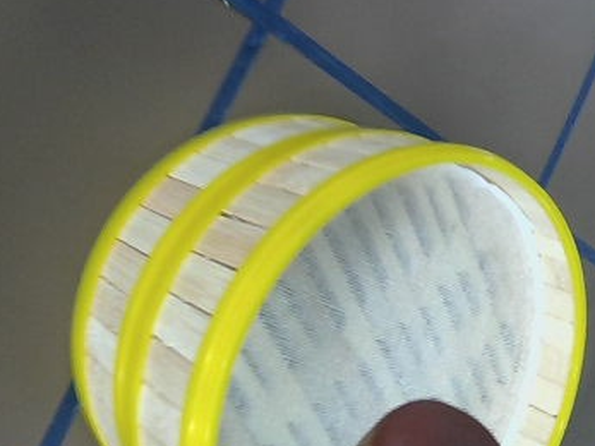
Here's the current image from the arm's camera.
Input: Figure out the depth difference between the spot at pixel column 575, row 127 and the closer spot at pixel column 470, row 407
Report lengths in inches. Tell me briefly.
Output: Around 5.3 inches, I think.
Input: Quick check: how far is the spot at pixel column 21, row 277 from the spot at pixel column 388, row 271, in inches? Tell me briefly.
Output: Estimated: 6.3 inches.
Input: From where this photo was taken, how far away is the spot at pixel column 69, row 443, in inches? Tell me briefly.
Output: About 15.2 inches from the camera.
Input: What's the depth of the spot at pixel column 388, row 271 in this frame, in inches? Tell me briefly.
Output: 14.1 inches from the camera.
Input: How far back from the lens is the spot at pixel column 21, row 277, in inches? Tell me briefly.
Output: Roughly 14.1 inches.
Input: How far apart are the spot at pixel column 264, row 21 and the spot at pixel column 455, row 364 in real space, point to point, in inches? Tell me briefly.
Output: Close to 7.7 inches.
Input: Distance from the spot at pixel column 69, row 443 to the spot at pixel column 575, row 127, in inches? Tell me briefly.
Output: Straight line: 15.1 inches.
